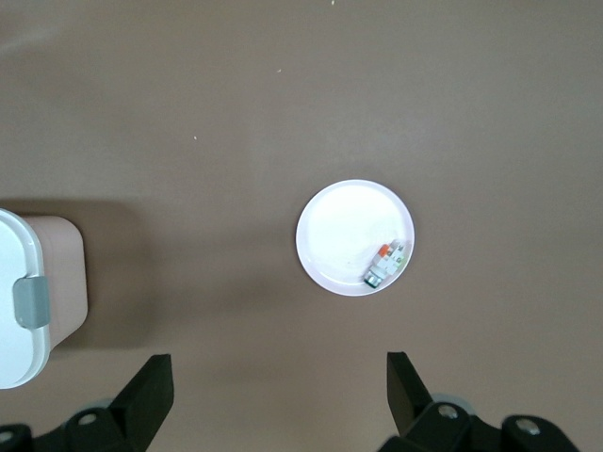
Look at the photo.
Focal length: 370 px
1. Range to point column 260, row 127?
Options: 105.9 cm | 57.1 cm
57.1 cm
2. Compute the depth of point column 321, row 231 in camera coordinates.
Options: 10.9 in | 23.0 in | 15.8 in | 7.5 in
23.0 in
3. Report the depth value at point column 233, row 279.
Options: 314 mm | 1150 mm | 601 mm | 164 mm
601 mm
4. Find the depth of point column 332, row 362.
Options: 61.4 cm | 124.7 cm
61.4 cm
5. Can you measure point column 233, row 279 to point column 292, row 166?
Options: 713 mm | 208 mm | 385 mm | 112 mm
208 mm
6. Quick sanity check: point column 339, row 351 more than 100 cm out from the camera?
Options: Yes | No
No
